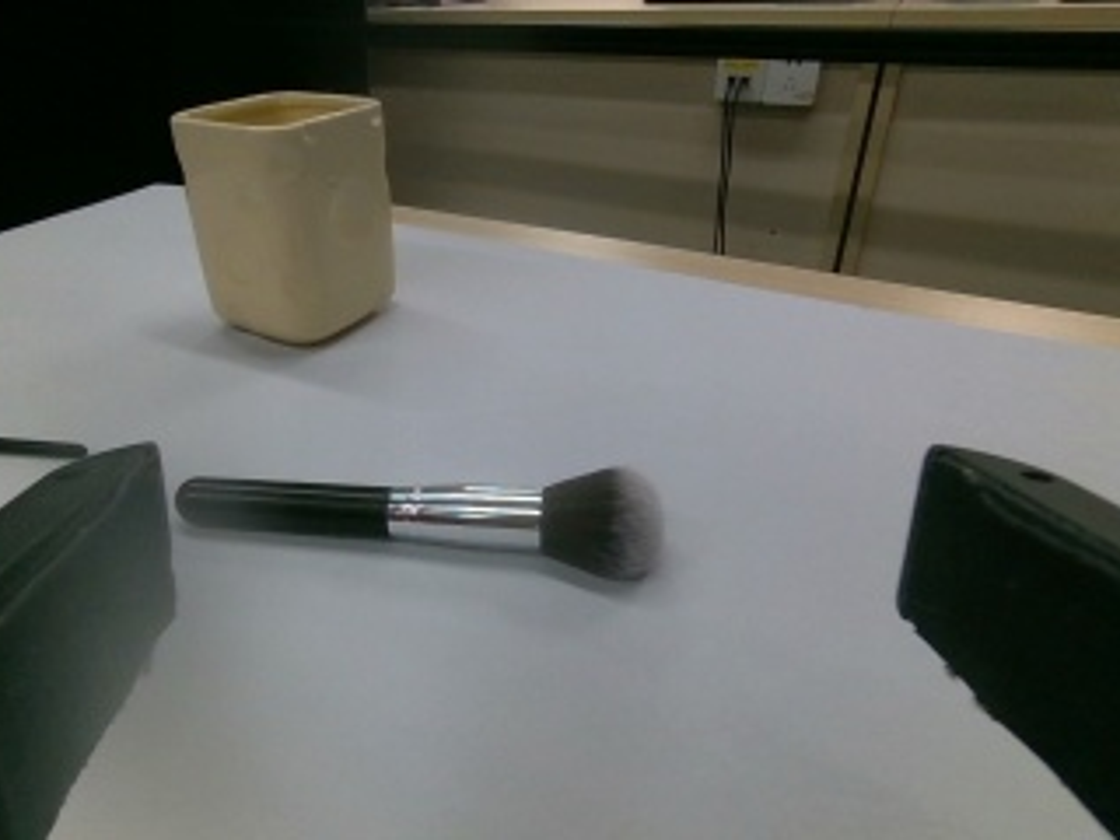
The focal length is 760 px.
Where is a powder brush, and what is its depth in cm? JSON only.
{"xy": [586, 519], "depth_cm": 23.3}
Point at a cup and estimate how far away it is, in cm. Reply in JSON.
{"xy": [278, 148], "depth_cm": 33.1}
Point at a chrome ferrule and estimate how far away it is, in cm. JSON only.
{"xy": [477, 516], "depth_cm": 24.6}
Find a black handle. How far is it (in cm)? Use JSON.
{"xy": [222, 502], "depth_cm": 26.2}
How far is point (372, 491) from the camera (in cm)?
25.6
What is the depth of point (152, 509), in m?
0.09
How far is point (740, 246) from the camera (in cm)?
146.8
